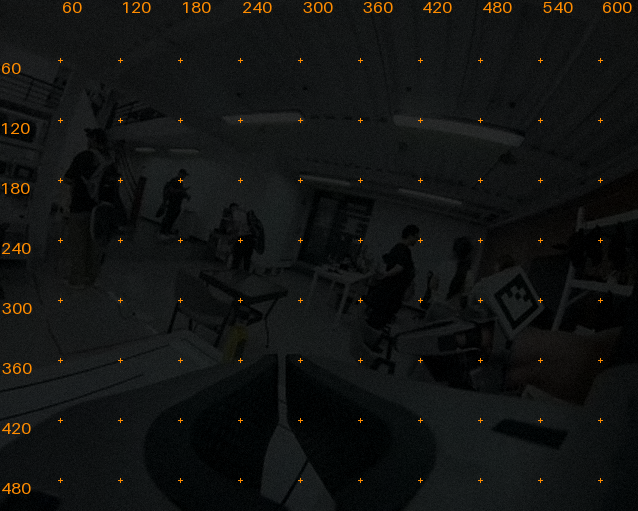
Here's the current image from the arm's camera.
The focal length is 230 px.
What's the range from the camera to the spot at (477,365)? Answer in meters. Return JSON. {"answer_m": 0.27}
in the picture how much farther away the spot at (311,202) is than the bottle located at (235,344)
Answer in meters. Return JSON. {"answer_m": 4.86}
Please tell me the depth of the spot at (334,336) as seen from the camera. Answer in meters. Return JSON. {"answer_m": 3.25}
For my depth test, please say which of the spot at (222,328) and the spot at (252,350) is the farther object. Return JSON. {"answer": "spot at (252,350)"}
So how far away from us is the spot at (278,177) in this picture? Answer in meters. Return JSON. {"answer_m": 4.87}
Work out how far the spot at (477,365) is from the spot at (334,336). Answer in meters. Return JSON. {"answer_m": 3.15}
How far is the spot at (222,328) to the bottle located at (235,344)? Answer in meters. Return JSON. {"answer_m": 1.12}
